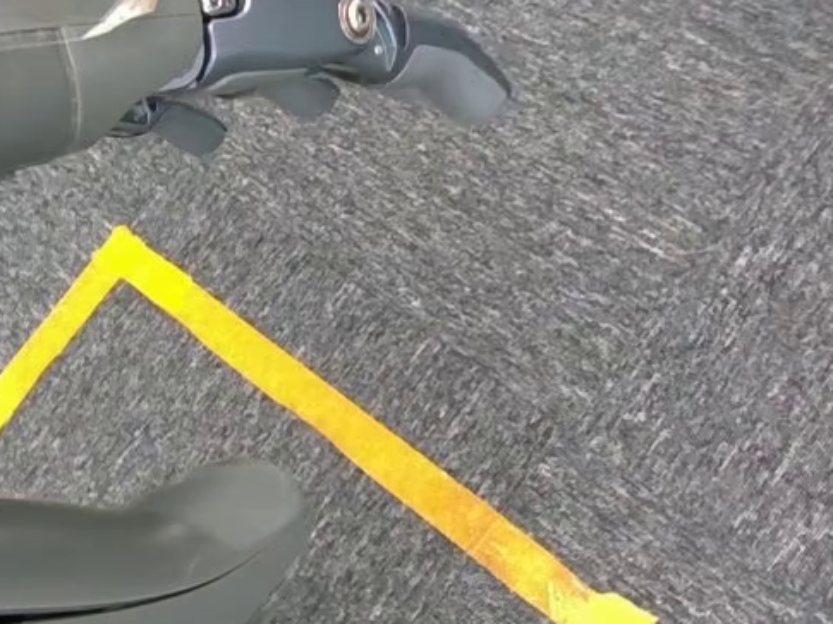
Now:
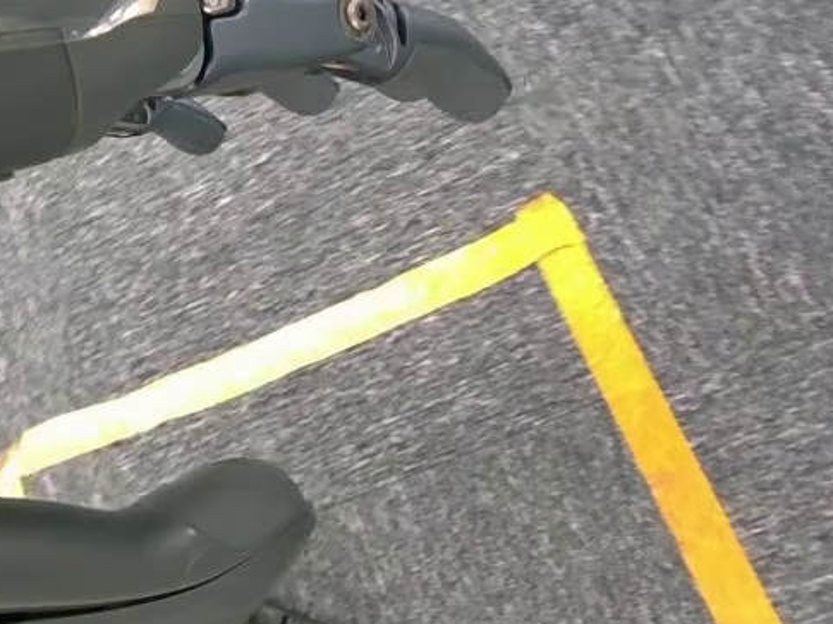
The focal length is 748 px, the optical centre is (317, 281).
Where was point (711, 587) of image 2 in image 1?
out of view
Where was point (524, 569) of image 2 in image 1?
out of view
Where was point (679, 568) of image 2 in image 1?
out of view
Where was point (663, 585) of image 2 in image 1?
out of view
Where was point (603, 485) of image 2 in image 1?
out of view
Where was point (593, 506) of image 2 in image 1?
out of view
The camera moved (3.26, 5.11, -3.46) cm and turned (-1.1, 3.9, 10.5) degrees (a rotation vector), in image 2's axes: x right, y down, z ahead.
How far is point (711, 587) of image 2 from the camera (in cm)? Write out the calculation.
In image 1: out of view, so can't triangulate
Depth ≈ 40.8 cm
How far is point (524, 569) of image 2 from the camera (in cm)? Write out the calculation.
In image 1: out of view, so can't triangulate
Depth ≈ 43.1 cm
